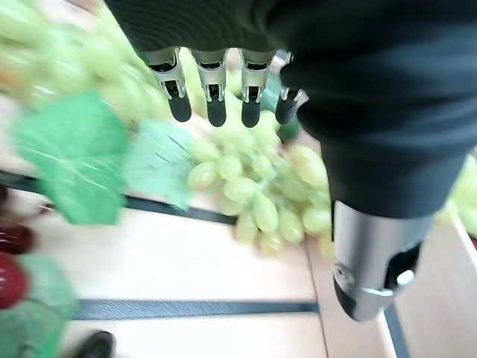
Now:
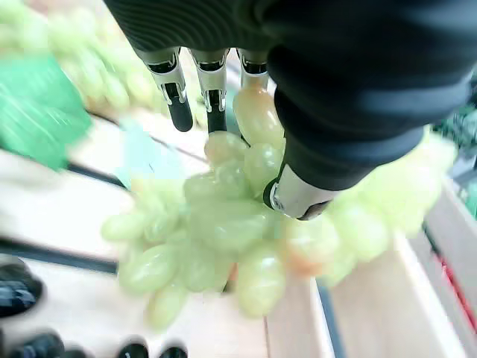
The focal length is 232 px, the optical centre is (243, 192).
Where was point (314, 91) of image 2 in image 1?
on the gripper
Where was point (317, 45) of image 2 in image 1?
on the gripper
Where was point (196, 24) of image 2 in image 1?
on the gripper
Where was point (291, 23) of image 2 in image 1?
on the gripper
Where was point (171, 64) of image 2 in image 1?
on the gripper
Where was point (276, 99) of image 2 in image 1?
on the gripper
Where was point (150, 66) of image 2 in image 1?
on the gripper
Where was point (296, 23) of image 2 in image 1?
on the gripper
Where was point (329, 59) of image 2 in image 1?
on the gripper
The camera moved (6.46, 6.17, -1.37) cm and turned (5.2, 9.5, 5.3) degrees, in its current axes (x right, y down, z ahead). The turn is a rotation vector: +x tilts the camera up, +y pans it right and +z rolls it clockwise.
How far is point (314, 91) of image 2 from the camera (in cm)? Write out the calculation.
In image 1: it moves with the camera, so can't triangulate
Depth by eye ≈ 5.3 cm
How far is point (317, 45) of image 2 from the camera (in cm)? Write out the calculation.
In image 1: it moves with the camera, so can't triangulate
Depth by eye ≈ 4.7 cm
